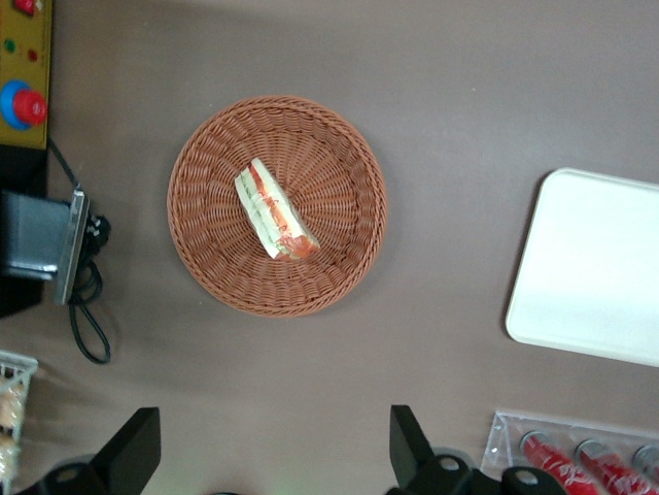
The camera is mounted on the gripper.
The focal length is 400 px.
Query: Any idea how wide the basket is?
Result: 29.2 centimetres.
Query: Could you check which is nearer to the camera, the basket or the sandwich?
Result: The sandwich.
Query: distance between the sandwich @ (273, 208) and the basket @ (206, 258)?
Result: 14.6 centimetres.
